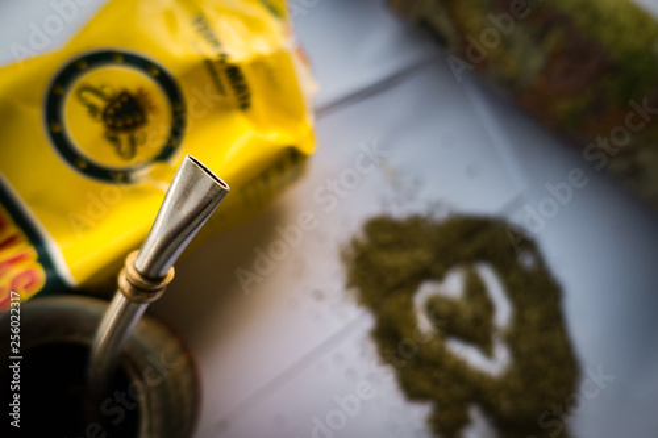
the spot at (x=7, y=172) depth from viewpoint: 339 millimeters
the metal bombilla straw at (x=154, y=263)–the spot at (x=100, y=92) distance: 132 millimeters
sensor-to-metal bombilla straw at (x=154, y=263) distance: 236 millimeters
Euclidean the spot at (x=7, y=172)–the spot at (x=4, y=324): 64 millimeters
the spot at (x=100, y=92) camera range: 345 millimeters
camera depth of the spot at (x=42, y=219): 343 millimeters
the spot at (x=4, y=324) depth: 304 millimeters
